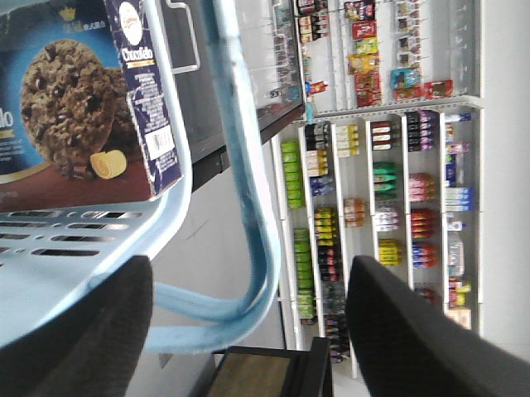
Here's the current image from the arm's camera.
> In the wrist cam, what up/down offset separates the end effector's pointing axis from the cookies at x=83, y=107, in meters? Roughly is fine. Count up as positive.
0.02
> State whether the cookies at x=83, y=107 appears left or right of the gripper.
left
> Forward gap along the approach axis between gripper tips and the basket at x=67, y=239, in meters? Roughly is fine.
0.15
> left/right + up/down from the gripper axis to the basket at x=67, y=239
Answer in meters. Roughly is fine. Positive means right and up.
(-0.13, -0.07)
